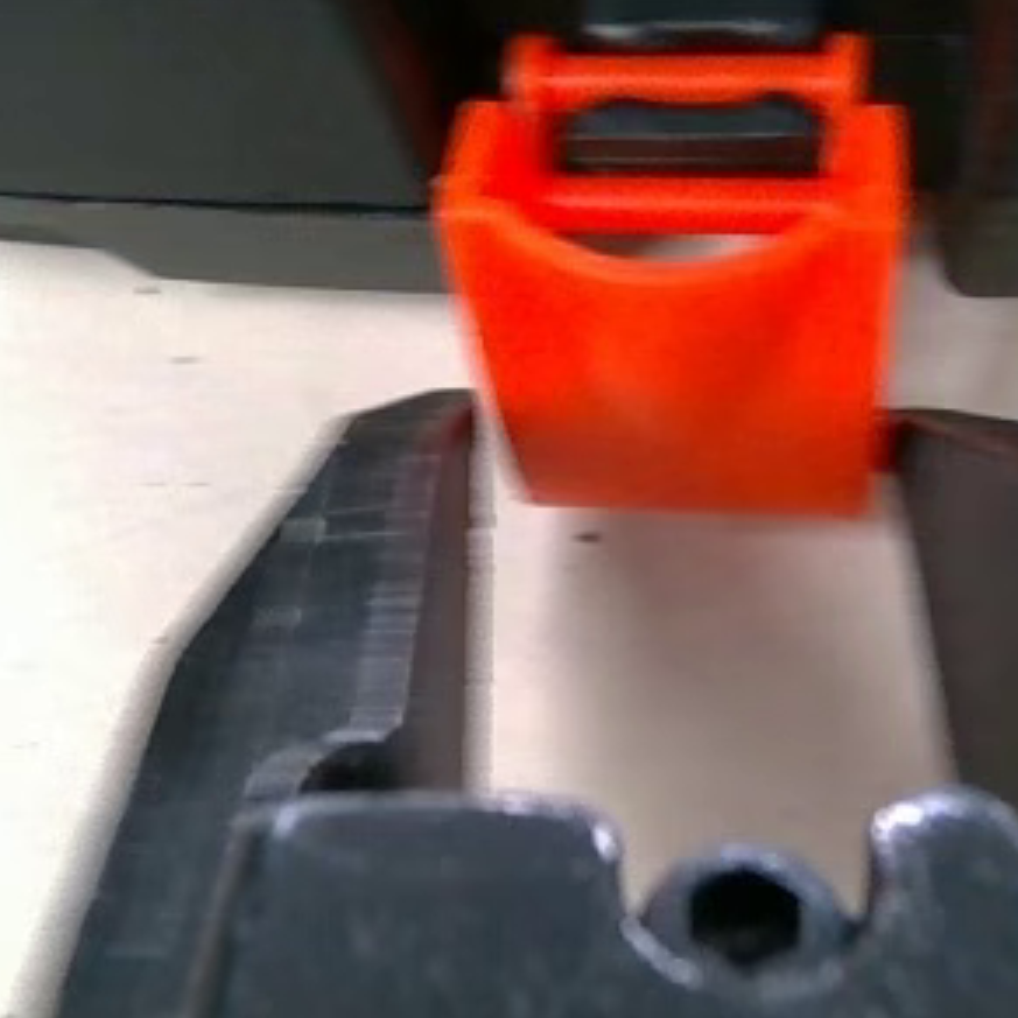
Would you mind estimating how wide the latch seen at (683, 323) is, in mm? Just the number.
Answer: 29
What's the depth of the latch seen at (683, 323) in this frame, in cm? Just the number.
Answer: 8.9
